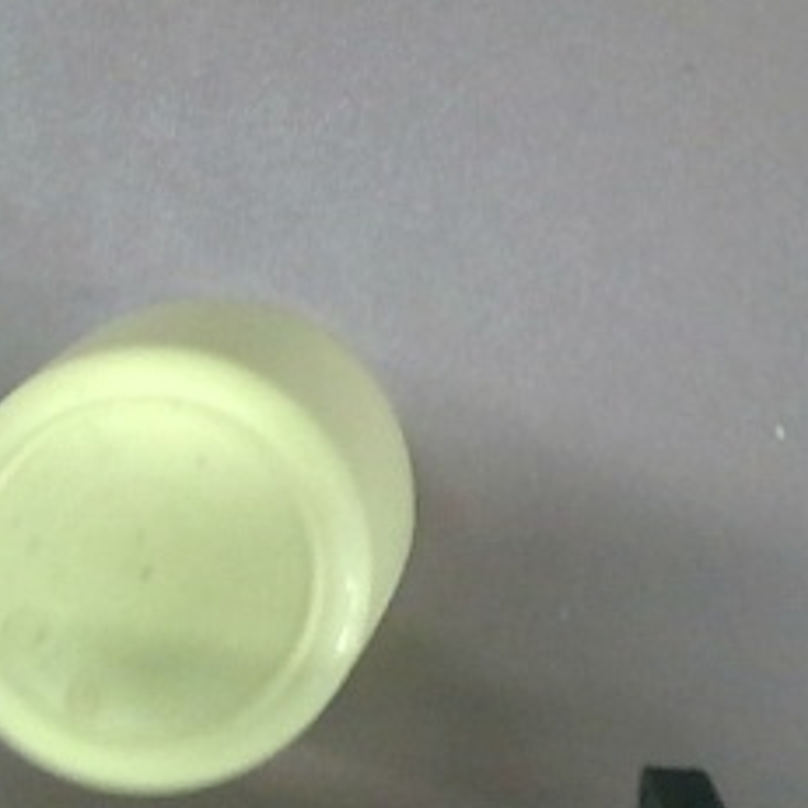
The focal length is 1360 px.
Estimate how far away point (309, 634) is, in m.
0.168
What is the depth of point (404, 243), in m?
0.251
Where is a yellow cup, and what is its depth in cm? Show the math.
Location: (173, 522)
Opposite edges: (20, 389), (330, 699)
Size in pixels = sqrt((330 - 20)^2 + (699 - 389)^2) = 438 px
Real size ≈ 5.5 cm
Distance from the camera = focal length * real size / size in pixels = 1360 * 5.5 / 438 = 17.1 cm
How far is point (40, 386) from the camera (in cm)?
17.0
